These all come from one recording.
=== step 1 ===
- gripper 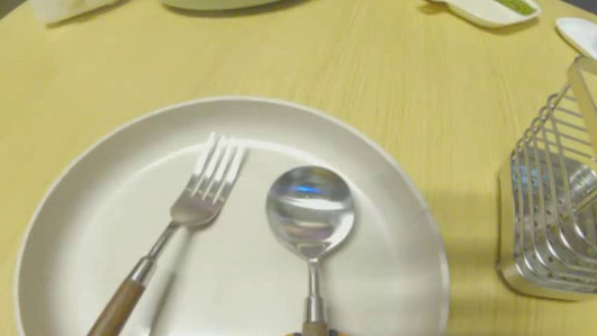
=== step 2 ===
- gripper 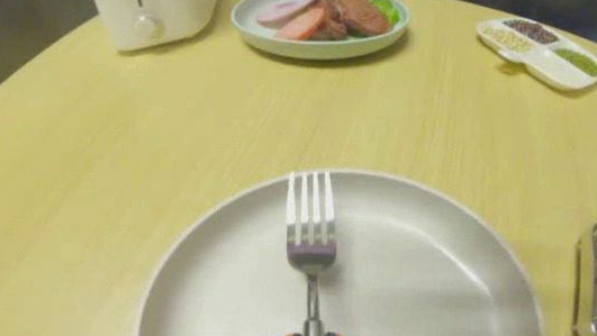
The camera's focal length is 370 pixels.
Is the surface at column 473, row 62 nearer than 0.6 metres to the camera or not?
yes
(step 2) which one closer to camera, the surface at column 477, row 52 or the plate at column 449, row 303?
plate at column 449, row 303
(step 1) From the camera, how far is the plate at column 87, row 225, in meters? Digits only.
0.186
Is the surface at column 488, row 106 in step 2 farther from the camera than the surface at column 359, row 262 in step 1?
yes
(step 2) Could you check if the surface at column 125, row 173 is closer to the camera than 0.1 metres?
no
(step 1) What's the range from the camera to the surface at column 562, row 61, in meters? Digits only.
0.327
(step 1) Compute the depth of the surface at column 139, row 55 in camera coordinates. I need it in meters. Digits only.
0.317
